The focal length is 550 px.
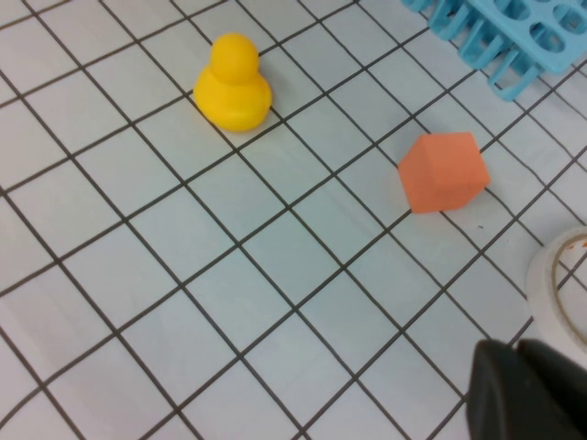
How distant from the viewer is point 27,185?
0.310 metres

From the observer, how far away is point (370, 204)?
35.4cm

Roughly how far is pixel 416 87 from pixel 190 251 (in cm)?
21.2

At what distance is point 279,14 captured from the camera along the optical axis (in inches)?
16.04

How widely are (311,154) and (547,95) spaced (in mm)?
208

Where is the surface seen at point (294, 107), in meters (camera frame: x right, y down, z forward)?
(0.006, -0.080, 0.375)

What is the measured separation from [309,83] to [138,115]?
0.120 metres

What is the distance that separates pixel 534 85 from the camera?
43.8 cm

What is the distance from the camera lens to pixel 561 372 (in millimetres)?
96

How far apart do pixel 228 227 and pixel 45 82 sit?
0.144m

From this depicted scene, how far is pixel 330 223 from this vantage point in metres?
0.342

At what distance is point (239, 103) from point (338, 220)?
0.095m

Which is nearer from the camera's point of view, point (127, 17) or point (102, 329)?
point (102, 329)

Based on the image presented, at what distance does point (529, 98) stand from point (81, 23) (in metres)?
0.329

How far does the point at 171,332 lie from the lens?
29.4 cm

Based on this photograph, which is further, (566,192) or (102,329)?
(566,192)

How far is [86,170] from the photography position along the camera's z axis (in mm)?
322

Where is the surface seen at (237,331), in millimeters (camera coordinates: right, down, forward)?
(-27, 57, 301)

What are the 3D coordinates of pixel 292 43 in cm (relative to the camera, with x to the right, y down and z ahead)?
(0.4, -13.1, 39.8)

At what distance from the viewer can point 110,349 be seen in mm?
284
